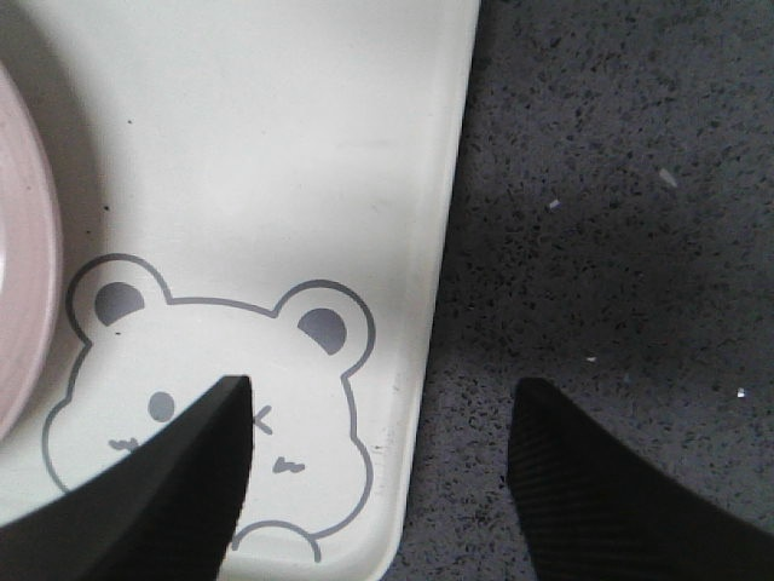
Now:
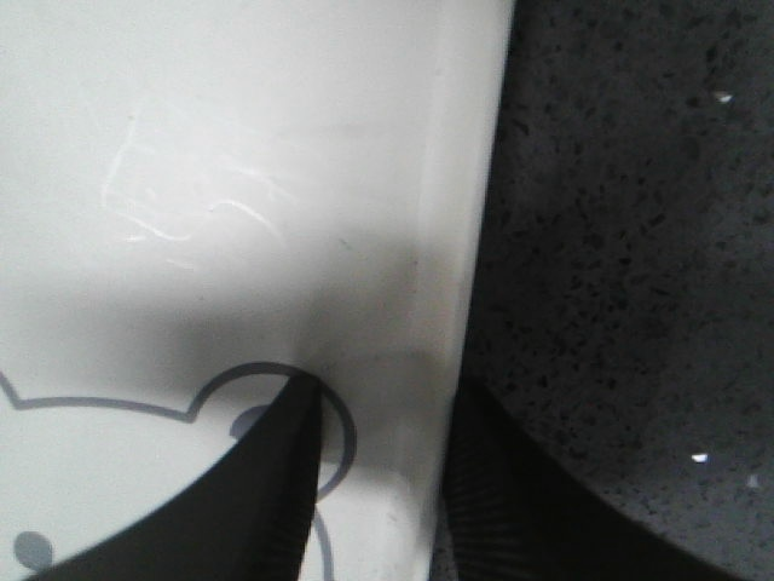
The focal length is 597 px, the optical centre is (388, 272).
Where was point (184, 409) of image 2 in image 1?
[271, 309]
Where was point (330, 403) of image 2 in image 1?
[360, 308]
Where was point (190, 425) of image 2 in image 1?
[274, 319]
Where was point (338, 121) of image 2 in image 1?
[374, 140]
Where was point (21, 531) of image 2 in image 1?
[157, 391]
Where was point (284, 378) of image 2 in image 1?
[333, 290]
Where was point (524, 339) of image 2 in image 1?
[478, 275]
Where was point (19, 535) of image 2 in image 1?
[154, 394]
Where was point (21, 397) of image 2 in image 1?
[172, 297]
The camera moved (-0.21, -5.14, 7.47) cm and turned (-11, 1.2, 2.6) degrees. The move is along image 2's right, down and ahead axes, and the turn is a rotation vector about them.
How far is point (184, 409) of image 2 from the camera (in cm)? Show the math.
In image 1: (271, 309)
Lens distortion: small
Without the rotation = (271, 309) rotated by (11, -1.2, -2.6) degrees = (256, 199)
Parallax in y = 199 - 409 = -210 px
Pixels from centre = 199 - 272 = -73 px
Depth = (focal length · move down - pixels from centre · move ahead) / parallax = (597 · (-5.14) - (-73) · 7.47) / (-210) = (-3068.58 - (-545.31)) / (-210) = -2523.27 / (-210) = 12.0 cm
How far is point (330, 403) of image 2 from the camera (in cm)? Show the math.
In image 1: (360, 308)
Lens distortion: small
Without the rotation = (360, 308) rotated by (11, -1.2, -2.6) degrees = (346, 194)
Parallax in y = 194 - 403 = -209 px
Pixels from centre = 194 - 272 = -78 px
Depth = (focal length · move down - pixels from centre · move ahead) / parallax = (597 · (-5.14) - (-78) · 7.47) / (-209) = (-3068.58 - (-582.66)) / (-209) = -2485.92 / (-209) = 11.9 cm
